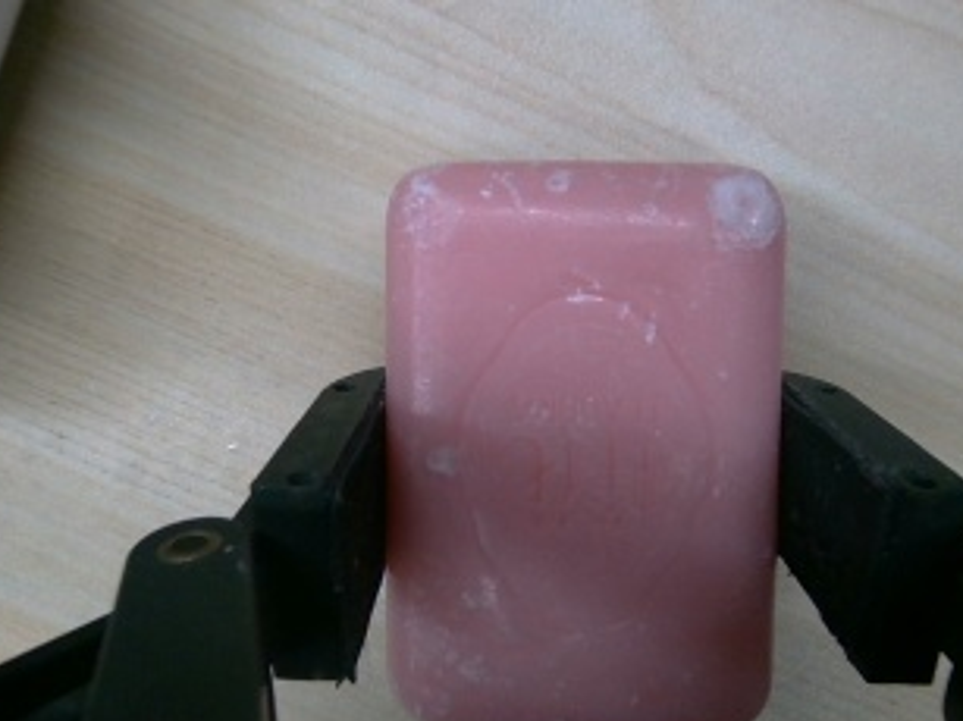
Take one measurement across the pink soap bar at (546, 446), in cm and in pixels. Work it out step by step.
Actual size ≈ 4.6 cm
Opposite edges: (391, 443), (777, 451)
Size in pixels = √((777 − 391)² + (451 − 443)²) = 386 px
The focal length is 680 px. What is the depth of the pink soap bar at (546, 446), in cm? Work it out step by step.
Distance = focal length × actual size ÷ size in pixels = 680 × 4.6 ÷ 386 = 8.1 cm
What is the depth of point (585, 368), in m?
0.078
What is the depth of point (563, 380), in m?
0.078
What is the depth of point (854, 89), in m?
0.114
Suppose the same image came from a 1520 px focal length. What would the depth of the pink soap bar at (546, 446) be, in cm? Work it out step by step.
Distance = focal length × actual size ÷ size in pixels = 1520 × 4.6 ÷ 386 = 18.1 cm
